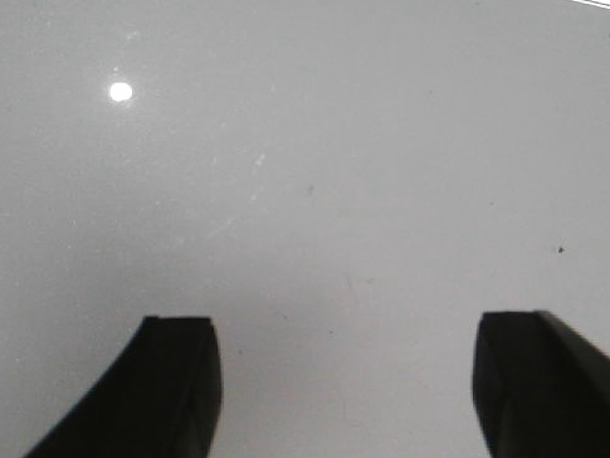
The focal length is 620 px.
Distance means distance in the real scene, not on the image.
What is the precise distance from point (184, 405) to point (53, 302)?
0.810 ft

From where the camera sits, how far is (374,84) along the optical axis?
1.249 ft

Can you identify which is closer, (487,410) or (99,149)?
(487,410)

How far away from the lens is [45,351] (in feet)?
1.002

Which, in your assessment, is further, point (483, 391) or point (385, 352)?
point (385, 352)

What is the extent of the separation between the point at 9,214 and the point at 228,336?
0.421 ft

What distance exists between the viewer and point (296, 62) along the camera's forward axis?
14.95 inches

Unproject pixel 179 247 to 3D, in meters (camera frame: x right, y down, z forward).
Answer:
(-0.066, 0.009, 0.330)

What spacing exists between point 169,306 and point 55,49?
167 millimetres

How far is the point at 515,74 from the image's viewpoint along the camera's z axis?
1.301 ft

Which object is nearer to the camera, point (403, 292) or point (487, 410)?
point (487, 410)

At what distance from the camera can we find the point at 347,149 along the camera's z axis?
362mm

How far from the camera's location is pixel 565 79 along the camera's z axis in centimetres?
40.0

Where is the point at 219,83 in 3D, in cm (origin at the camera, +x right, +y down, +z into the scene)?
(-5.1, -8.7, 36.8)

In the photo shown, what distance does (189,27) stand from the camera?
0.380 meters

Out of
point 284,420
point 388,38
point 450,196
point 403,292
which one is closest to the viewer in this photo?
point 284,420

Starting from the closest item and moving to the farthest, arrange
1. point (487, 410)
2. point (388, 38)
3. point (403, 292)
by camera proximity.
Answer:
point (487, 410) < point (403, 292) < point (388, 38)

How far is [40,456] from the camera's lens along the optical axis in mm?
80

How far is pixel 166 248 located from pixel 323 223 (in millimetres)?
85

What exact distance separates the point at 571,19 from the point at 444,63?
4.18 inches

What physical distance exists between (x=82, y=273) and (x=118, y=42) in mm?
142

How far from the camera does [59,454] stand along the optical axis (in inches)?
3.17

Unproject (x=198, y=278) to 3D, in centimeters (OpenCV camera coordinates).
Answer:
(-5.5, 2.5, 32.6)
